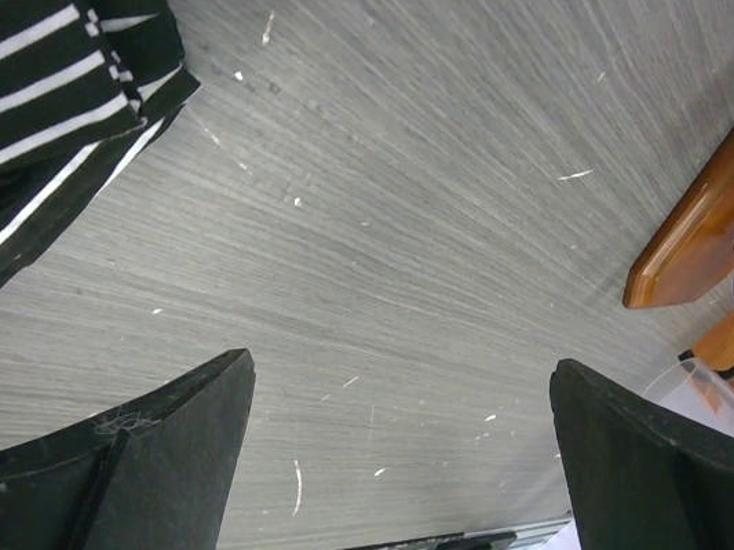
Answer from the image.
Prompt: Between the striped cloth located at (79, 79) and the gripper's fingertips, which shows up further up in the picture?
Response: In the picture, the striped cloth located at (79, 79) appears further up.

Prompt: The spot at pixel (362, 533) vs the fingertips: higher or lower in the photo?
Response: The spot at pixel (362, 533) is lower in the photo.

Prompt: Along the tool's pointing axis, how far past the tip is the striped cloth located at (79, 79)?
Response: 1.4 in.

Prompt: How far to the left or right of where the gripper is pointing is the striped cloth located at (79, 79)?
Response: Best guess: 2.9 in left.

